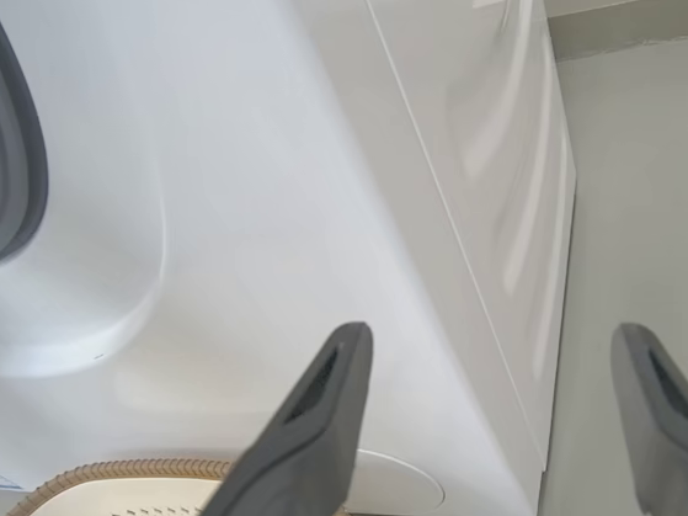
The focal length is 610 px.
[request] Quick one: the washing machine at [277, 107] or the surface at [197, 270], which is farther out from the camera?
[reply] surface at [197, 270]
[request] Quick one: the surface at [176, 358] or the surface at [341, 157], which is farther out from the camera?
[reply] surface at [176, 358]
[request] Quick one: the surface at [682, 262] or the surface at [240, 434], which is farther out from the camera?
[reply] surface at [682, 262]
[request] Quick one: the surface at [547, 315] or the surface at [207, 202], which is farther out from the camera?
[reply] surface at [547, 315]
